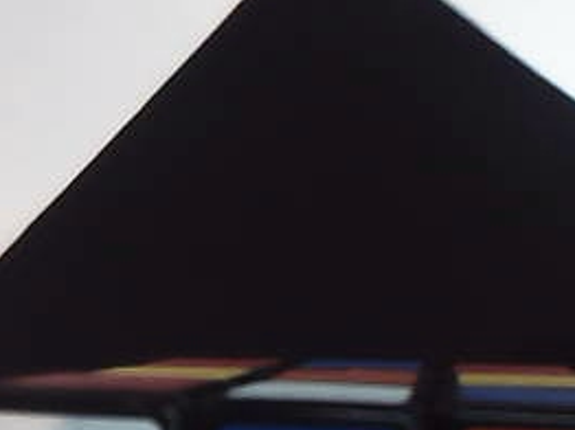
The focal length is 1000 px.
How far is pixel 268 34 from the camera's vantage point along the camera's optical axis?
0.369 m

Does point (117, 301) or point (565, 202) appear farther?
point (117, 301)

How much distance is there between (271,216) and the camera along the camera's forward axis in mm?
345

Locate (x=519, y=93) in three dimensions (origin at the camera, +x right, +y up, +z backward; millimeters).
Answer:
(78, 41, -337)

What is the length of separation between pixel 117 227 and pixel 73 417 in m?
0.281

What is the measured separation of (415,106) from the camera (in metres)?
0.345

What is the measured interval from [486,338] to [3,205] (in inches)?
7.07

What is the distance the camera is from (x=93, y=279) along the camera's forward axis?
35.4 centimetres

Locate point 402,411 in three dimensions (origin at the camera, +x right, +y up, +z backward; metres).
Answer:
(0.009, -0.015, -0.076)

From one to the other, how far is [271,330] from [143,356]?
0.044 meters

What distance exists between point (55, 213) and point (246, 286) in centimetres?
7.6

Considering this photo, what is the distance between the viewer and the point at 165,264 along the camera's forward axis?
349 millimetres

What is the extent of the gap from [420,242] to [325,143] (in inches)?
1.94

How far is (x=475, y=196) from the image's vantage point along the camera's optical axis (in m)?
0.328

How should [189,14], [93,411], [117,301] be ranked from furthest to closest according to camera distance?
[189,14], [117,301], [93,411]

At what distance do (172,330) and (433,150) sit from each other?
0.106 m

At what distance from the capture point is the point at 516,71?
34.0cm

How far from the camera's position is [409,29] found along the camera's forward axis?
35.5 centimetres

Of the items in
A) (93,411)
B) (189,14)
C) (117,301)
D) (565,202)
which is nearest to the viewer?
(93,411)

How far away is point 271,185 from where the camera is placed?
34.9 centimetres

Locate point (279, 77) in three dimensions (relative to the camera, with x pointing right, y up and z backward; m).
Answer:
(-0.002, 0.048, -0.362)

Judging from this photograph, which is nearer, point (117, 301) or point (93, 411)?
point (93, 411)
